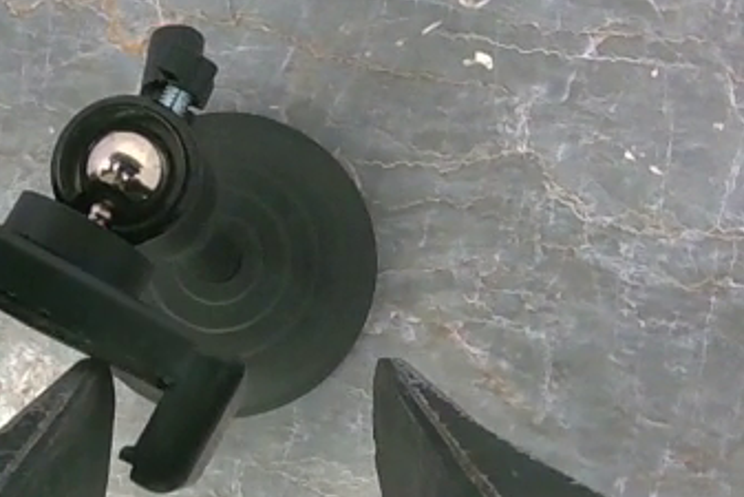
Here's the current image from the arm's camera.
The off-center distance of the phone stand at [217, 259] from the gripper centerline is 1.0 cm left.
Moving straight along its axis, the tool tip reaches the level of the phone stand at [217, 259] after 11.4 cm.
